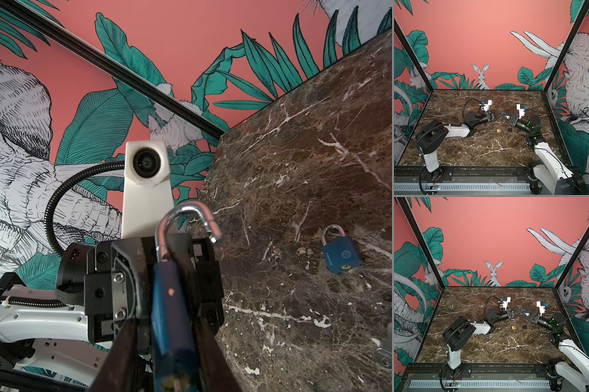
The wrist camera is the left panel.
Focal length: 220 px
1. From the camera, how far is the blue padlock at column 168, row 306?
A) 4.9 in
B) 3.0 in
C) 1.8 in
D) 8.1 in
B
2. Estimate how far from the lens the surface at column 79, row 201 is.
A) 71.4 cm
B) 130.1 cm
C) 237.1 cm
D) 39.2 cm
A
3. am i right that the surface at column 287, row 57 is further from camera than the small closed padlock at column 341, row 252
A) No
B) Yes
B
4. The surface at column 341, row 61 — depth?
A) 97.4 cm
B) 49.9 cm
B
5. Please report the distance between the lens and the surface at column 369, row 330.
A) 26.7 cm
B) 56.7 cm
A
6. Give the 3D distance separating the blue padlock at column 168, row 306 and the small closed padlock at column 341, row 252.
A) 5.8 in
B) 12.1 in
B
